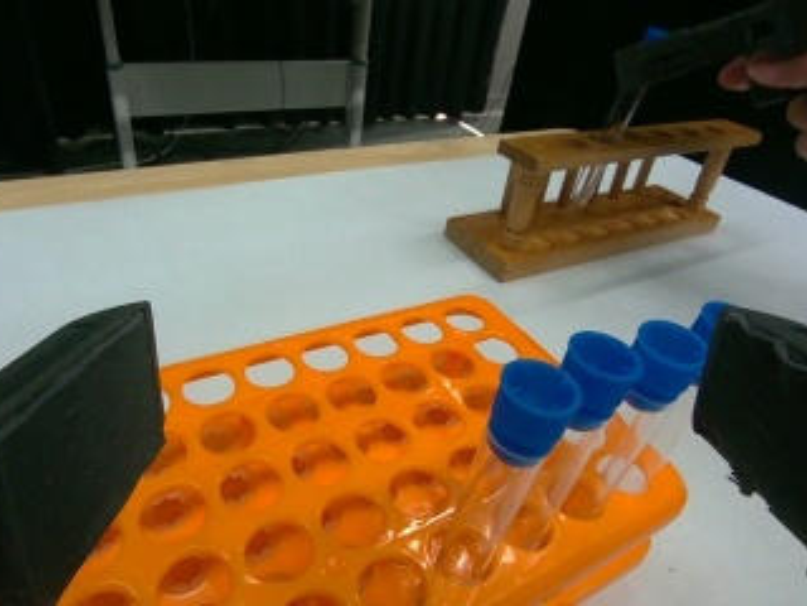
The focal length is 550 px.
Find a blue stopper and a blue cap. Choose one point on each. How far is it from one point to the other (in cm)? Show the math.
Blue stopper: at (672, 347), depth ≈ 13.1 cm
Blue cap: at (601, 362), depth ≈ 12.5 cm
Offset across the image ≈ 2.0 cm
Depth offset = 13.1 − 12.5 = 0.6 cm
Distance = √(offset across the image² + depth offset²) = √(2.0² + 0.6²) = 2.1 cm
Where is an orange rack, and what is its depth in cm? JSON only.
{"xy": [288, 511], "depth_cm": 15.5}
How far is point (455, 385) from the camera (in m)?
0.206
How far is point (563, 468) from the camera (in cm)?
13.6
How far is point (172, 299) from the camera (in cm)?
31.0
